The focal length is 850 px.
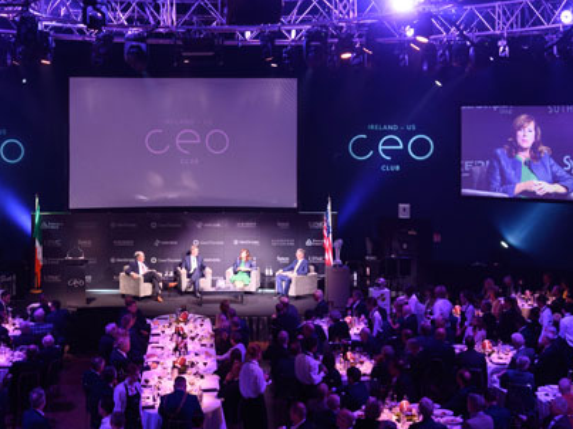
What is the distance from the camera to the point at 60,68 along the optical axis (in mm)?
19329

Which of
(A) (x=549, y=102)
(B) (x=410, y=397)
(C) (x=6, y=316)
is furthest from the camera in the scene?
(A) (x=549, y=102)

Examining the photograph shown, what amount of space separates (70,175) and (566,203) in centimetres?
1084

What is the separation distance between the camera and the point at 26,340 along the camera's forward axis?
12.3 m

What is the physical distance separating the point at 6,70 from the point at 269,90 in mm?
6119

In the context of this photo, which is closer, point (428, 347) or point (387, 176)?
point (428, 347)

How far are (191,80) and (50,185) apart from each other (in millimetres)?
4108

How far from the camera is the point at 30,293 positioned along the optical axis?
17923mm

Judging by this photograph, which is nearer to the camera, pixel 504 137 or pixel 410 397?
pixel 410 397

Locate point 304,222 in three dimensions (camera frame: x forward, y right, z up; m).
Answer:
(19.86, 0.42, -0.18)

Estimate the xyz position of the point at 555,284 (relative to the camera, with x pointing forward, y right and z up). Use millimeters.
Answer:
(17802, 5404, -1411)

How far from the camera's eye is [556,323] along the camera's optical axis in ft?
44.4

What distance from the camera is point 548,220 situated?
60.1ft

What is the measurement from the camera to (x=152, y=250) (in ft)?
64.1

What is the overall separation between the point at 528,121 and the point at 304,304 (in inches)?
238

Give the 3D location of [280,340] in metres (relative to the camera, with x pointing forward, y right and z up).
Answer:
(11.97, -0.09, -1.75)

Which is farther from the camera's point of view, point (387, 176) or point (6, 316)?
point (387, 176)

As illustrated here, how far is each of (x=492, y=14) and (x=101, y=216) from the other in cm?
940

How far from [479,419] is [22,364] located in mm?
6084

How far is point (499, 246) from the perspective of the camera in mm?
19091

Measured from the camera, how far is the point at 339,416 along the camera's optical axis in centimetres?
836

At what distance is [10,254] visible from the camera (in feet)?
62.7

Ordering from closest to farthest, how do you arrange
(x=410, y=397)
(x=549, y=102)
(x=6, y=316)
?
(x=410, y=397)
(x=6, y=316)
(x=549, y=102)
